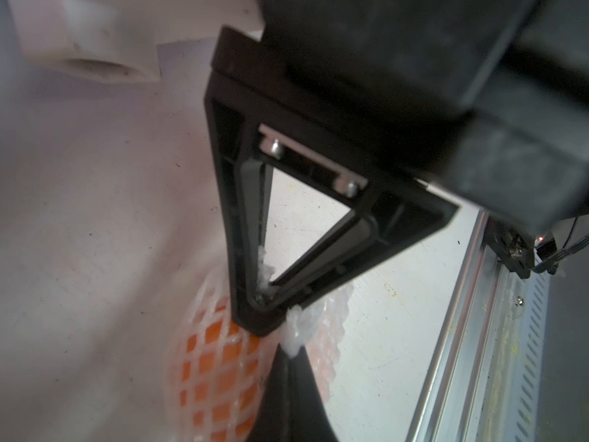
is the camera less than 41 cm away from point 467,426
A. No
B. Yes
B
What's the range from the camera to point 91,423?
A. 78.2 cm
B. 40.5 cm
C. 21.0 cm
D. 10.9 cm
D
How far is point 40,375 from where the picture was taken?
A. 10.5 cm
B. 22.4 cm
A
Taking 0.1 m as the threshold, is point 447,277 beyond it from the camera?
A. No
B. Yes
B
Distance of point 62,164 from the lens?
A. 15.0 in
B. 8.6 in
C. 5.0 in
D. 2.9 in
C
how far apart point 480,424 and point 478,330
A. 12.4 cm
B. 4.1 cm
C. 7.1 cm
C
